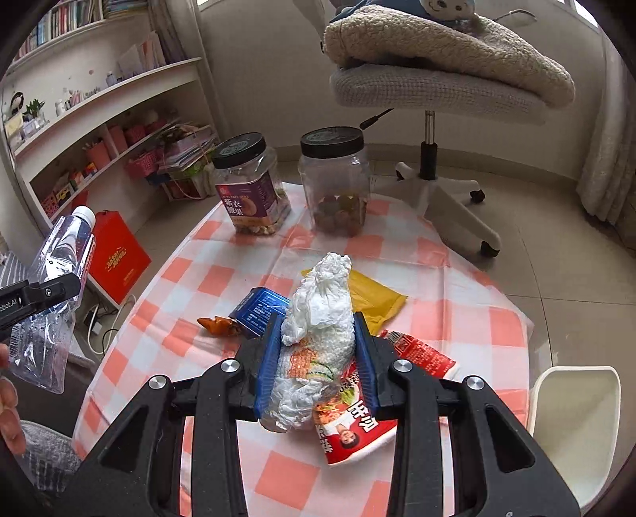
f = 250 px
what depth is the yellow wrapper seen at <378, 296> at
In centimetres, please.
Estimated at 29.8 cm.

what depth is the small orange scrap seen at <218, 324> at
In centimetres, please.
Estimated at 29.2 cm.

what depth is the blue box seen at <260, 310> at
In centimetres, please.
Estimated at 28.1 cm.

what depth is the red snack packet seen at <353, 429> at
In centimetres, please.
Estimated at 17.2 cm.

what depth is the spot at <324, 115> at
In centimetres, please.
Estimated at 106.2 cm.

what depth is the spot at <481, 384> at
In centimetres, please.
Estimated at 6.1 cm.

